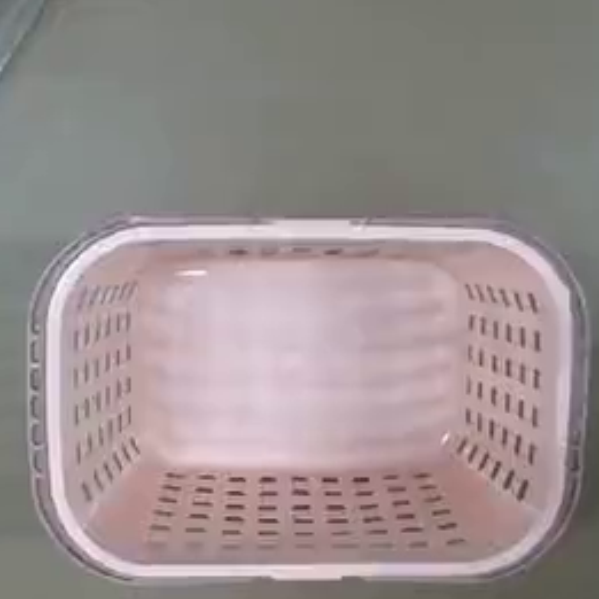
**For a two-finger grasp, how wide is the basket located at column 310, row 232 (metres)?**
About 0.198 m.

